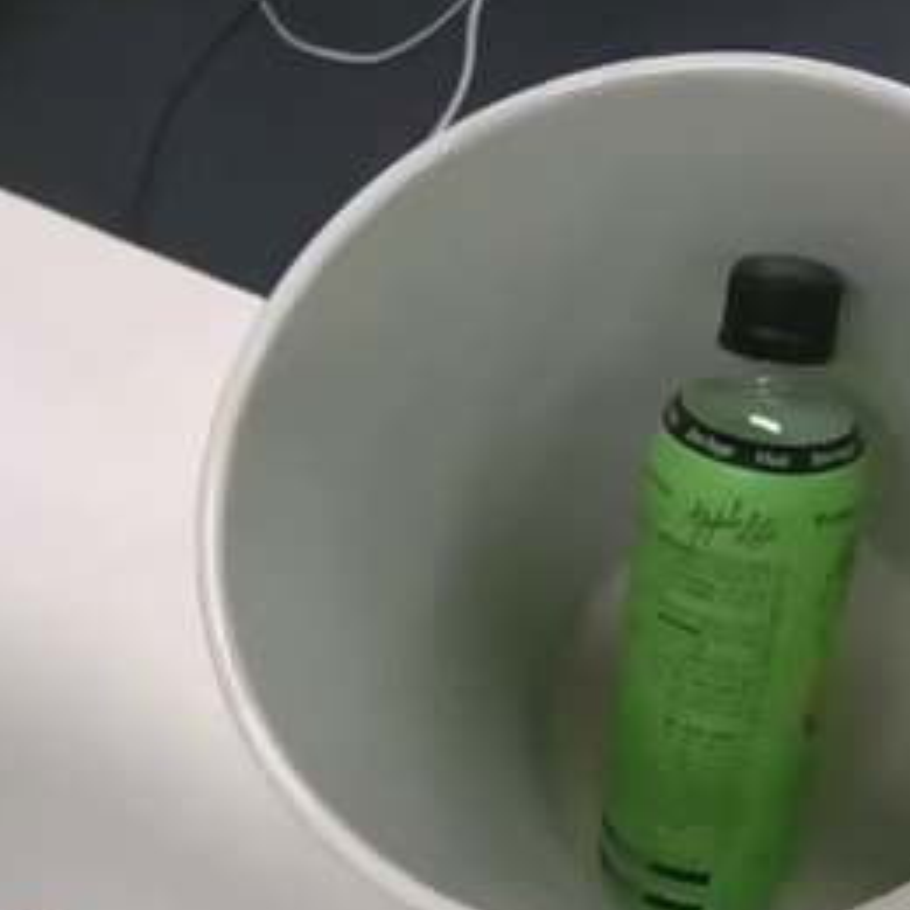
Q: In the photo, compared with the black cap seen at <761, 309>, is the bottle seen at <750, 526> down or up?
A: Down.
Q: Is the black cap seen at <761, 309> less wide than 5 cm?
A: Yes.
